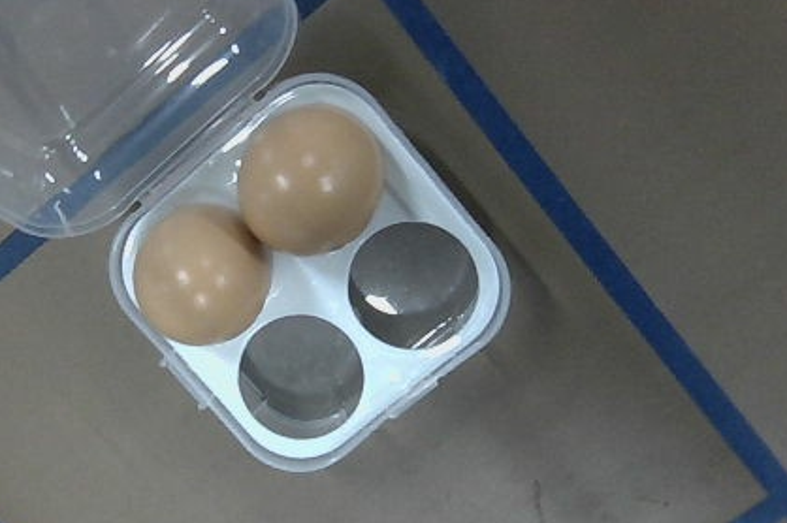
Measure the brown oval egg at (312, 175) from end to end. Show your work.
Real span ≈ 4.3 cm
Edge pixels: (282, 251), (338, 111)
Span in the image = √((338 − 282)² + (251 − 111)²) = 151 px
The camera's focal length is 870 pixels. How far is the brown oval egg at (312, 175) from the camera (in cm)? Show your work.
Distance = focal length × real span / span in the image = 870 × 4.3 / 151 = 24.8 cm
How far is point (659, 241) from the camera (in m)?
0.289
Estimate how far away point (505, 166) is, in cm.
28.8
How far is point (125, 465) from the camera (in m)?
0.318
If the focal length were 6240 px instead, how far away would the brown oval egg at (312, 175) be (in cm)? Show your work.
Distance = focal length × real span / span in the image = 6240 × 4.3 / 151 = 177.7 cm
